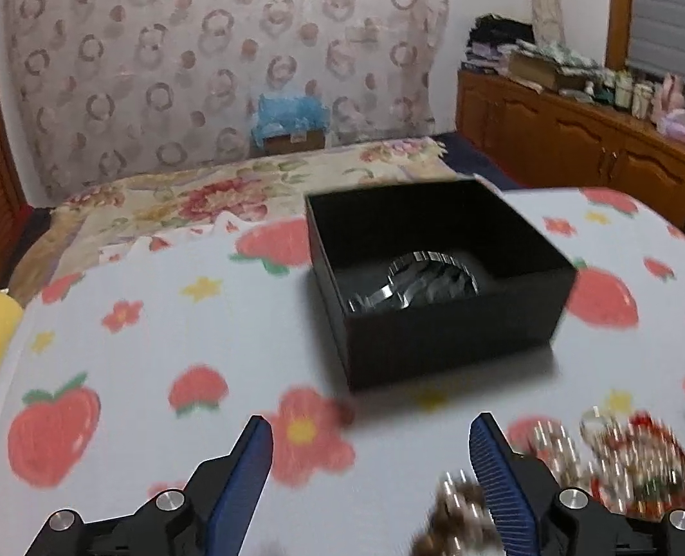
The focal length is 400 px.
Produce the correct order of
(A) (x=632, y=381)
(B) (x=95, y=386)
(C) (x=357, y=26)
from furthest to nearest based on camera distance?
(C) (x=357, y=26)
(B) (x=95, y=386)
(A) (x=632, y=381)

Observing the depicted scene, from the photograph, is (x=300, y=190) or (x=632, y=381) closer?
(x=632, y=381)

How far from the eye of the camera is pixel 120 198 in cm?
112.3

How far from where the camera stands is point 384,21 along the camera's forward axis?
5.777ft

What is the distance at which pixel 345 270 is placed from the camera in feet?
0.932

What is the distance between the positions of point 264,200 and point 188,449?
97.1 cm

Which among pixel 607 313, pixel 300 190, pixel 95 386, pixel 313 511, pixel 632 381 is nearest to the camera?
pixel 313 511

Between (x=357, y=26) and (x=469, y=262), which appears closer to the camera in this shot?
(x=469, y=262)

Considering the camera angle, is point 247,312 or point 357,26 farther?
point 357,26

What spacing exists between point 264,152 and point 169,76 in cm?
65.2

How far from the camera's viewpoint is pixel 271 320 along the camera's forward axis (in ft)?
0.817

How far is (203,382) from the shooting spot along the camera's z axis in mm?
209

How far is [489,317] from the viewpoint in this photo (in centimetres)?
18.4

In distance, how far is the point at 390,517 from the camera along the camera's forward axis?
0.470 ft

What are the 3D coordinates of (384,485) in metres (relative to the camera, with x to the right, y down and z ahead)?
(0.017, 0.091, 0.156)

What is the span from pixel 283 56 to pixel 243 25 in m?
0.276

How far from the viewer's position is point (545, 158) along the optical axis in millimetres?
1560

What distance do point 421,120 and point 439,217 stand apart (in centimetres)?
203.7

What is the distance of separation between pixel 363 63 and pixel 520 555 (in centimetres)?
218.2

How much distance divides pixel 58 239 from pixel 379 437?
1.076 m

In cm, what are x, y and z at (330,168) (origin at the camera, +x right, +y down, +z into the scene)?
(-4.0, -35.0, 123.6)

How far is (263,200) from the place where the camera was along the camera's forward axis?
3.561 feet

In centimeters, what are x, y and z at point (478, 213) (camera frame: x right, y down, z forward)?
(9.9, -4.9, 27.7)
